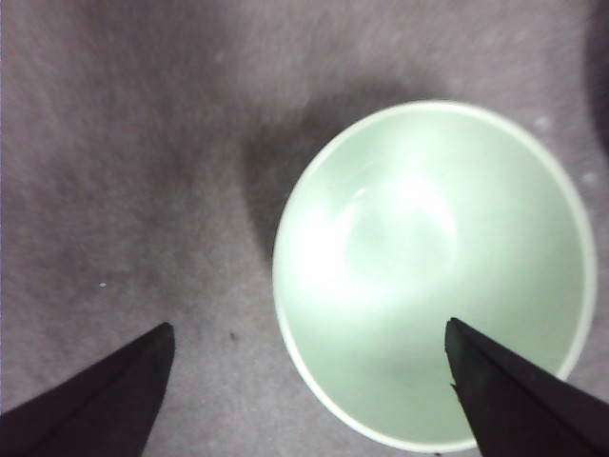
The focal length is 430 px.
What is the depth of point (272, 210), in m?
0.215
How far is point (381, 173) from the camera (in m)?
0.209
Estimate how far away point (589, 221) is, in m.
0.252
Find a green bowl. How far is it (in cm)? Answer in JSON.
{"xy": [432, 276], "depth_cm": 21.9}
